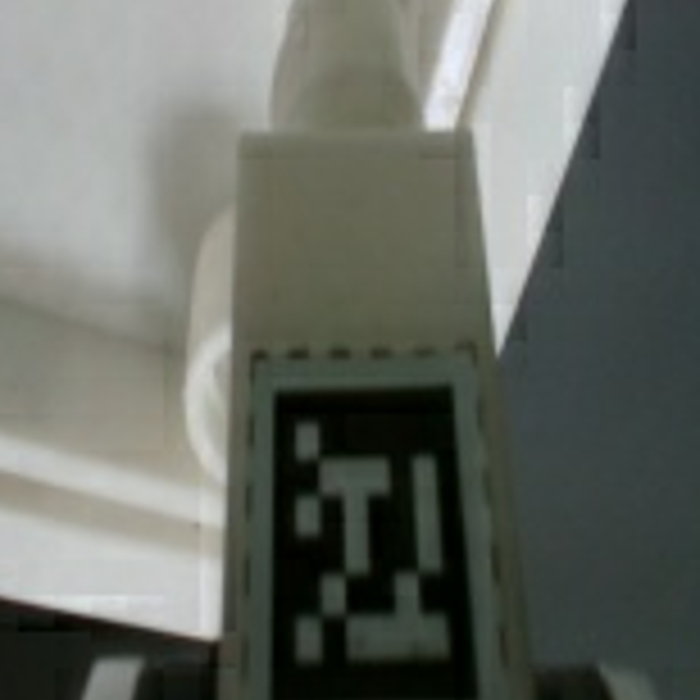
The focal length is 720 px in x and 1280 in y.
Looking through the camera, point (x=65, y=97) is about 15.6cm away.
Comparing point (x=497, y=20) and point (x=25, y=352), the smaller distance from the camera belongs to point (x=497, y=20).
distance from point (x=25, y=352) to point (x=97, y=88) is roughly 4.3cm
